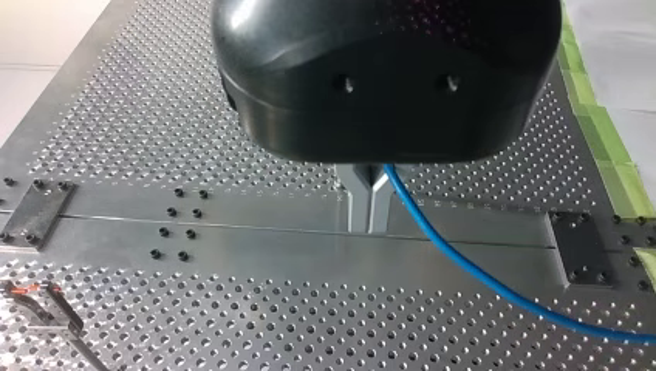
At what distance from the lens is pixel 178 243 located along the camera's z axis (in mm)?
530

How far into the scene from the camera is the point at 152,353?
44.8cm

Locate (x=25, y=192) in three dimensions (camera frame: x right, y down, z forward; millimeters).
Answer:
(-371, -9, 569)

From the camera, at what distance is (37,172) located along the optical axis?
0.595 metres

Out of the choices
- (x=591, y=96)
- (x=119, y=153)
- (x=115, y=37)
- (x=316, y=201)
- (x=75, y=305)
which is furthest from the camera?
(x=115, y=37)

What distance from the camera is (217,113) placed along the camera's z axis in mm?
675

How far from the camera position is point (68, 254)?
1.700ft

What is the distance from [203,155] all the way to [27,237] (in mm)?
219

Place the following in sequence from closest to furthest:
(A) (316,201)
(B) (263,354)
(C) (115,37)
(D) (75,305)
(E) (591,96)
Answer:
(B) (263,354) < (D) (75,305) < (A) (316,201) < (E) (591,96) < (C) (115,37)

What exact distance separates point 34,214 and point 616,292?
65.2cm

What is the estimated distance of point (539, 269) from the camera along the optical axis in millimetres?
516

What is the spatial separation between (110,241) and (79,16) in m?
0.621

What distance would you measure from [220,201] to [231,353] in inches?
7.57

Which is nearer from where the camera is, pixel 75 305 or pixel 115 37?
pixel 75 305

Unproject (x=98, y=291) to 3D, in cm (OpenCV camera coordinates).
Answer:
(-24.4, 9.5, 48.9)

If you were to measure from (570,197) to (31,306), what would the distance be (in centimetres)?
57.0

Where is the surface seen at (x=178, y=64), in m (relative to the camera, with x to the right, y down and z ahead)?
(-0.246, -0.217, 0.752)

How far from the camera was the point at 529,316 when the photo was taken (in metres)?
0.479

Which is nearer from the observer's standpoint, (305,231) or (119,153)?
(305,231)

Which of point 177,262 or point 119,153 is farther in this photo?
point 119,153

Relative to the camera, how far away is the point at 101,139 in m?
0.636

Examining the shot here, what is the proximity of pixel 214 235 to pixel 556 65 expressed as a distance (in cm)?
60.5

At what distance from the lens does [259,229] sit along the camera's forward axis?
0.545m
